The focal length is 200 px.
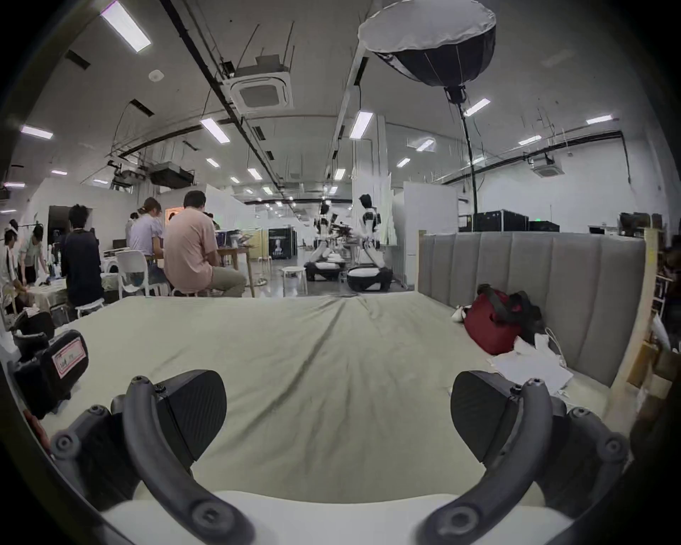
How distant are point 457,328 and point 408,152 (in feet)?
24.814

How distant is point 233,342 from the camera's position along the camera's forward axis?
540 millimetres

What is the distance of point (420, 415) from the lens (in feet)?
0.936

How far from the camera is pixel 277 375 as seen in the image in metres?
0.407

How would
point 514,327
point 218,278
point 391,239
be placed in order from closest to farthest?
point 514,327
point 218,278
point 391,239

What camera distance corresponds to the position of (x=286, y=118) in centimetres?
493.9

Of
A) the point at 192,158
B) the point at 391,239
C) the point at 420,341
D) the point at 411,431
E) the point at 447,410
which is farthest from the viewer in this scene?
the point at 192,158

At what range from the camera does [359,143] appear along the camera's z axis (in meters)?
5.548

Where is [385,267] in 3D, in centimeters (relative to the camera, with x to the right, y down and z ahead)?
(70.8, -8.1, 314.8)

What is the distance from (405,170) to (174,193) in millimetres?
8343

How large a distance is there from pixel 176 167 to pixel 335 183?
229.62 inches

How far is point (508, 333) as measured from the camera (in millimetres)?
409

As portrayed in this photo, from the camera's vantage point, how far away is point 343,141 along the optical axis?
19.366 feet

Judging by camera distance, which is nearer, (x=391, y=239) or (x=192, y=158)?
(x=391, y=239)

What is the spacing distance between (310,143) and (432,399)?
7.838 metres

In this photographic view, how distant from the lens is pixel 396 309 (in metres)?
0.862

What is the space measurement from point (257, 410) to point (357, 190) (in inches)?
245.65

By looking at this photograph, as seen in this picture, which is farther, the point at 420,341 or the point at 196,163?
the point at 196,163

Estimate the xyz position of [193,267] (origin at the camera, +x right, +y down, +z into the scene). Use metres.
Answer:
(-1.122, -0.041, 1.278)

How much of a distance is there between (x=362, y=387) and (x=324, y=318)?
16.24 inches

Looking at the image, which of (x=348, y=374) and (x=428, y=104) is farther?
(x=428, y=104)

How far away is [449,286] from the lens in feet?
2.776

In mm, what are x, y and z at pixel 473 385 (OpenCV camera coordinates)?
(59, 51, 68)
